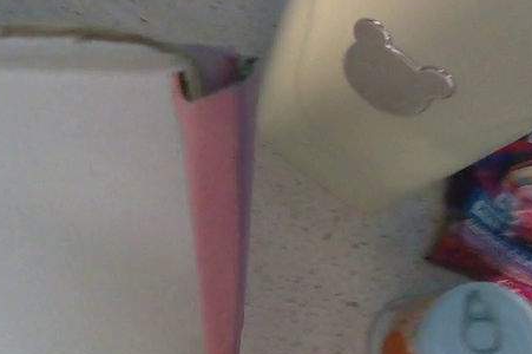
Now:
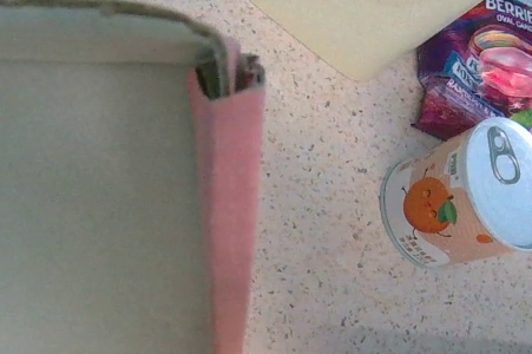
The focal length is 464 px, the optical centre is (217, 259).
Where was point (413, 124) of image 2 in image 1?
[427, 257]
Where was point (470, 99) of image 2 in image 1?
[491, 240]
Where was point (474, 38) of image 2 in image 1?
[510, 173]
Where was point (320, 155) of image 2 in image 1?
[306, 287]
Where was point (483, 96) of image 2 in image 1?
[512, 236]
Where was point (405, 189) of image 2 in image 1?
[383, 334]
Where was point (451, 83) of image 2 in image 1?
[470, 222]
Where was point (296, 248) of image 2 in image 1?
out of view
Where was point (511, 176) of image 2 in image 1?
[487, 346]
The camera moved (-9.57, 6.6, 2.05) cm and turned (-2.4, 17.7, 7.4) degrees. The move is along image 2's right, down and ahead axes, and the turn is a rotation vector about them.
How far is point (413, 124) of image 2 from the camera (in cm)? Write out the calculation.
Same point in image 1: (427, 257)
Lens distortion: small
With the camera's turn undone = (427, 257) rotated by (2.4, -17.7, -7.4) degrees = (269, 222)
Parallax in x = 269 - 413 = -144 px
Pixels from centre = 269 - 217 = 52 px
Depth = (focal length * move right - pixels from centre * move ahead) / parallax = (464 * (-9.57) - 52 * 2.05) / (-144) = (-4440.48 - 106.6) / (-144) = -4547.08 / (-144) = 31.6 cm
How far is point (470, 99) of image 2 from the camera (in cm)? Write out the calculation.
Same point in image 1: (491, 240)
Lens distortion: small
With the camera's turn undone = (491, 240) rotated by (2.4, -17.7, -7.4) degrees = (319, 201)
Parallax in x = 319 - 470 = -151 px
Pixels from centre = 319 - 217 = 102 px
Depth = (focal length * move right - pixels from centre * move ahead) / parallax = (464 * (-9.57) - 102 * 2.05) / (-151) = (-4440.48 - 209.1) / (-151) = -4649.58 / (-151) = 30.8 cm
